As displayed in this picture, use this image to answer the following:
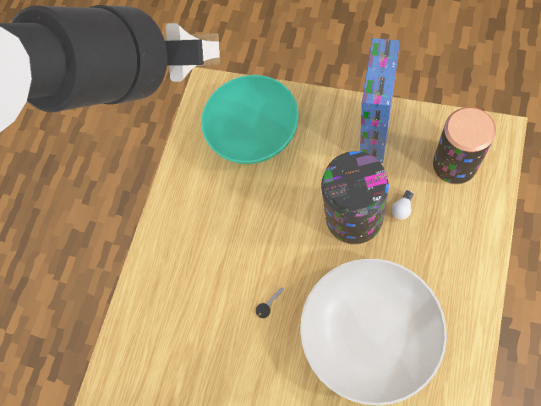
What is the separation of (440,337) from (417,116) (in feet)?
1.15

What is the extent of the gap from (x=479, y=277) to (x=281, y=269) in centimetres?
28.2

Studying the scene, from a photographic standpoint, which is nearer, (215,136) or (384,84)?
(384,84)

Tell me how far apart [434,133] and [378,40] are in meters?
0.21

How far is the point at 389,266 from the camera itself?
0.76m

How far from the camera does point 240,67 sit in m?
2.05

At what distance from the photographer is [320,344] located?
0.76m

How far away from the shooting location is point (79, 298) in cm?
182.6

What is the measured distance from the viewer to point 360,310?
78.0cm

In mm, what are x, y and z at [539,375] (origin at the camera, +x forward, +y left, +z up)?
(1555, -762, -487)

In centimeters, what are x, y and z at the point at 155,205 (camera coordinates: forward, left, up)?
(88.6, 18.6, -0.3)

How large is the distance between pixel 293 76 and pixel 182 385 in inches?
56.53

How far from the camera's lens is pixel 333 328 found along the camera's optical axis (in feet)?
2.54

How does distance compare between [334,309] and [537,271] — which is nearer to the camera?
[334,309]

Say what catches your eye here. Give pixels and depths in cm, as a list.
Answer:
- bulb (402, 206): 79.9 cm
- can (463, 145): 71.9 cm
- bowl (374, 331): 76.7 cm
- box (378, 96): 69.8 cm

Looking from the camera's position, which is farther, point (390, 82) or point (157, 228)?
point (157, 228)

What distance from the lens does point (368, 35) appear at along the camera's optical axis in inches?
79.58

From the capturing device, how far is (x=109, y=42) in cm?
38.2
